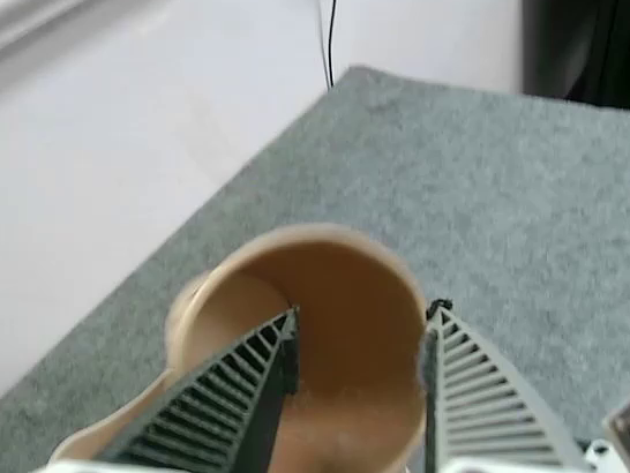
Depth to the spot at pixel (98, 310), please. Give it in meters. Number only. 0.496
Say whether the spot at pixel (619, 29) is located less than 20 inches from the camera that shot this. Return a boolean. False
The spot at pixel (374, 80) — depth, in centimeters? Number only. 66.1
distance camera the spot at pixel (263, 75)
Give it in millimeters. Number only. 578
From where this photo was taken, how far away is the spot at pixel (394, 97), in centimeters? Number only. 62.7
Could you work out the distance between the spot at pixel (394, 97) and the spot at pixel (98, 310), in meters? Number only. 0.405
